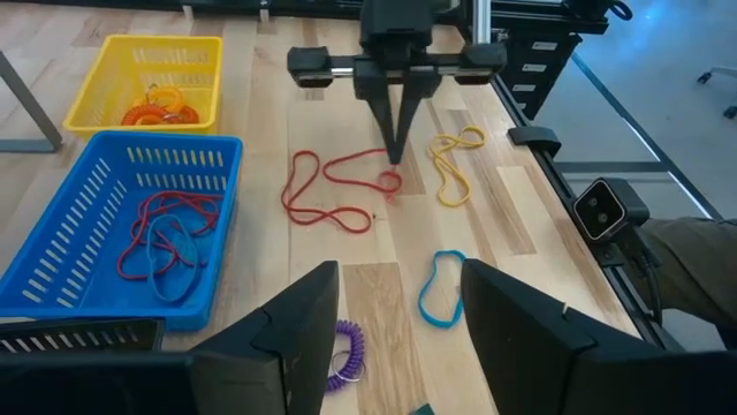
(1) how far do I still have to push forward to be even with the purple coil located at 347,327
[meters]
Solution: Around 0.13m forward.
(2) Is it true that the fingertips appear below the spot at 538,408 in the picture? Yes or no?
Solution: No.
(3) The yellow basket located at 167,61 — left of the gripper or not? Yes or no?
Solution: Yes.
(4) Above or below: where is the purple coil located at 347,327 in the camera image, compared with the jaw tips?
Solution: In the camera image, the purple coil located at 347,327 is below the jaw tips.
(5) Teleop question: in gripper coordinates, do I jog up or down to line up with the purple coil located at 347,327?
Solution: You'd move down.
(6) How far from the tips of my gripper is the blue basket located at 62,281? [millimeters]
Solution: roughly 255mm
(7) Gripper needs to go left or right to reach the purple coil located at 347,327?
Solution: I'd say left.
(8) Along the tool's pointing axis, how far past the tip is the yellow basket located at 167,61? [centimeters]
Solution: About 33cm along the axis.
